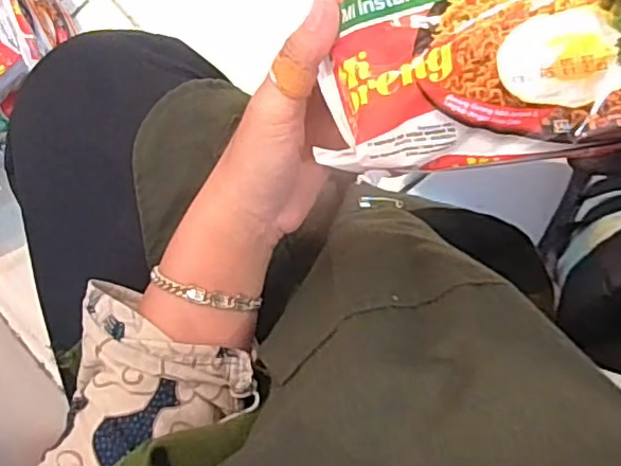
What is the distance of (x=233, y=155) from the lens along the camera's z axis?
29.8 cm

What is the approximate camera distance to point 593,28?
25.2 cm

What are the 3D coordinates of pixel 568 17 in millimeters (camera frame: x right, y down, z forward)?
(93, -83, 251)

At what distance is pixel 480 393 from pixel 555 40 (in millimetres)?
130

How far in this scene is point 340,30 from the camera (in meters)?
0.265

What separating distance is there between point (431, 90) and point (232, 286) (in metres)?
0.135

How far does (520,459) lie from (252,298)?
14.3 cm

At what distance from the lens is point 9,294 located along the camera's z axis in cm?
56.6

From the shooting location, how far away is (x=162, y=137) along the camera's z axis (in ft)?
1.149

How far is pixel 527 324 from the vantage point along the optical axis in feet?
0.855

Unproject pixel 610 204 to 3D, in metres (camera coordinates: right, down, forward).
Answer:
(0.194, -0.026, 0.488)

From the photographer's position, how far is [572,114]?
0.854ft

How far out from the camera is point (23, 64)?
0.397 m

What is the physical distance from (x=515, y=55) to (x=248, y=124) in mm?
111

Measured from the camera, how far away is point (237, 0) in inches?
20.08

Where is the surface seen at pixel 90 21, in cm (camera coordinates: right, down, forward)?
(-19.0, -18.3, 49.4)
